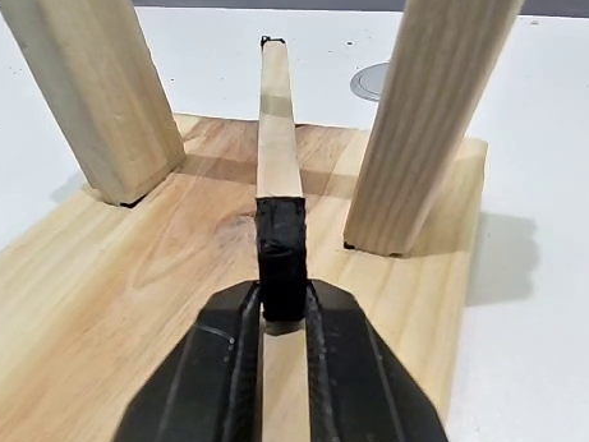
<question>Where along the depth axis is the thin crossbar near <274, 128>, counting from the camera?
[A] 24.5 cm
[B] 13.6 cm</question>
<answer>B</answer>
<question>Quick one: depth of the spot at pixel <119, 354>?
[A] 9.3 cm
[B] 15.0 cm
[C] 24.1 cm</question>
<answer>A</answer>
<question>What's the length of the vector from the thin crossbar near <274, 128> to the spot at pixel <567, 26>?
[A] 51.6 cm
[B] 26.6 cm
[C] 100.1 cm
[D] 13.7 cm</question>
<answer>B</answer>
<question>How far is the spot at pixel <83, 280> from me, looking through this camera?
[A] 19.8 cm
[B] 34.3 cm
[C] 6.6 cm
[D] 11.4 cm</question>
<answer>D</answer>
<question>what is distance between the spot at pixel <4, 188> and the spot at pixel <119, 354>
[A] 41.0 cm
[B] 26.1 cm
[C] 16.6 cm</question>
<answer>C</answer>
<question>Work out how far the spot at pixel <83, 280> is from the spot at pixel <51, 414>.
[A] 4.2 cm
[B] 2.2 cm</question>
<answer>A</answer>
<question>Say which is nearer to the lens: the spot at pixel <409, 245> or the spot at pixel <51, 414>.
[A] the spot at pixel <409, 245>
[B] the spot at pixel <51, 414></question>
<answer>B</answer>
